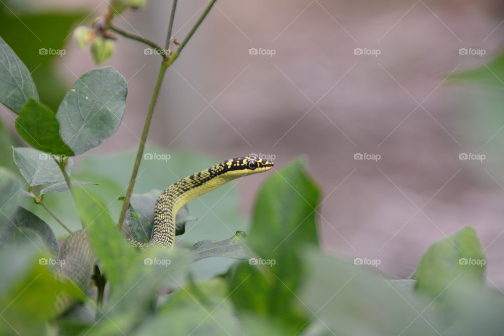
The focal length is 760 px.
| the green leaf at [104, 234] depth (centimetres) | 33.5 |
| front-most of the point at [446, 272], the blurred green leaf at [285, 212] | blurred green leaf at [285, 212] |
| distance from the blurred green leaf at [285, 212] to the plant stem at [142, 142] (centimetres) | 13.9 |
